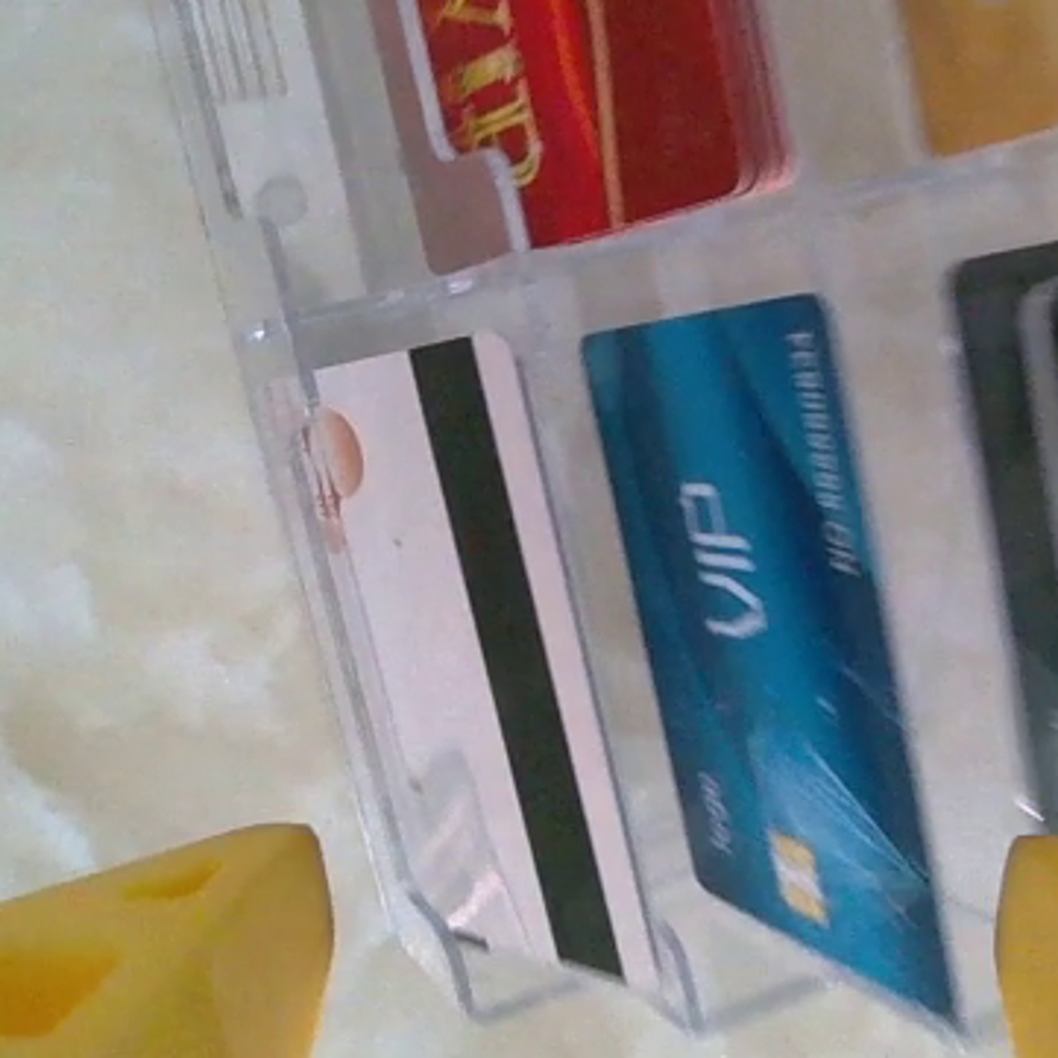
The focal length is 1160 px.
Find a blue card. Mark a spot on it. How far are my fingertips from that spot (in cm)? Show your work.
Where the fingertips would meet: at (664, 890), depth ~ 9.4 cm
Blue card: at (728, 458), depth ~ 14.1 cm
Forward = object depth - fingertip depth = 14.1 - 9.4 = 4.7 cm
Right of the fingertips ~ 0.8 cm
Down from the fingertips ~ -3.6 cm
Distance = sqrt(forward**2 + right**2 + down**2) = sqrt(4.7**2 + 0.8**2 + (-3.6)**2) = 6.0 cm
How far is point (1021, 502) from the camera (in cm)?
12.8
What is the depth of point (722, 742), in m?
0.159
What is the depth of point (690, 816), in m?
0.172
